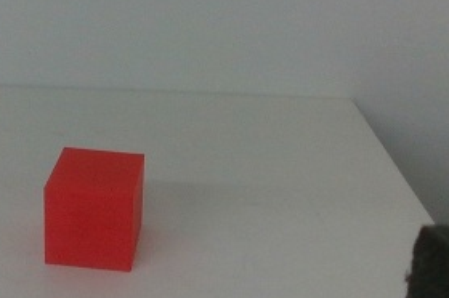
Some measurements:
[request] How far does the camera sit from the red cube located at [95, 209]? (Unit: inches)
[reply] Depth: 16.0 in.
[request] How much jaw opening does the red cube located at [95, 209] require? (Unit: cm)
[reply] That'd be about 5.6 cm.
